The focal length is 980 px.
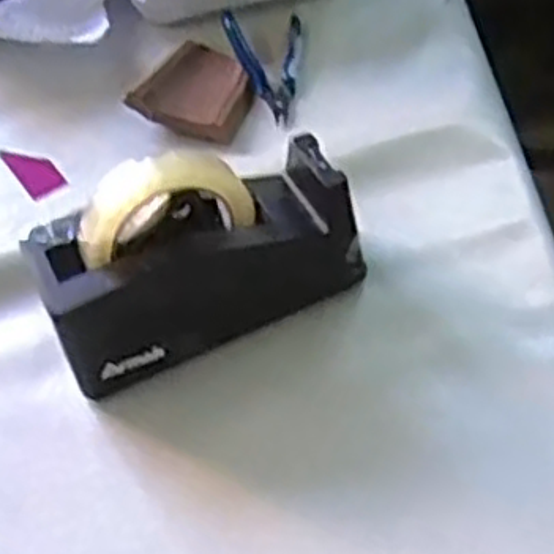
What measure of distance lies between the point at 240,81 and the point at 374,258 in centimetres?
21.1

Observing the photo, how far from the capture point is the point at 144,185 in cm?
56.7

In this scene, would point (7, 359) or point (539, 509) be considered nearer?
point (539, 509)

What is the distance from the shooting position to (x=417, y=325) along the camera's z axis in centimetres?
64.2

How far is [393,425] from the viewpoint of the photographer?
59.9 centimetres

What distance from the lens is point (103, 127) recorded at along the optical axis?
79.4 centimetres

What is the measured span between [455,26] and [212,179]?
368 millimetres

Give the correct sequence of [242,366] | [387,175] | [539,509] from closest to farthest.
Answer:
[539,509] → [242,366] → [387,175]

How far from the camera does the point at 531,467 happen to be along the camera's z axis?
57.1 centimetres

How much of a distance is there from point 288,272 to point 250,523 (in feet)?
0.514

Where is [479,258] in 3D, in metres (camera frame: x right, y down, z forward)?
(0.140, -0.013, 0.682)

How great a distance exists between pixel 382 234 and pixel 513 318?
0.371 feet

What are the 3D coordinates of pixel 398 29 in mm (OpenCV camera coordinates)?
(105, -214, 847)

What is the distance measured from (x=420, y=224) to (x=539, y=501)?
0.228 metres

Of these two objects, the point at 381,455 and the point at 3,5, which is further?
the point at 3,5

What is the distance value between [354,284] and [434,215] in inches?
4.00

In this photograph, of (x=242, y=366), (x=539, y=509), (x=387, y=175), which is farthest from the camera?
(x=387, y=175)

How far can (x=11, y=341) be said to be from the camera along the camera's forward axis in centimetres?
65.4

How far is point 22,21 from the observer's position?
80.7 cm

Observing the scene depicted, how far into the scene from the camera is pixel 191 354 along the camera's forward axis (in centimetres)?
62.3

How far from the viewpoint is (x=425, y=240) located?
2.290 ft

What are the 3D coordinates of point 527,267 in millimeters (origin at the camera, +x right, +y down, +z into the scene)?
(171, -7, 669)

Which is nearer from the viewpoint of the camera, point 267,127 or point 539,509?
point 539,509
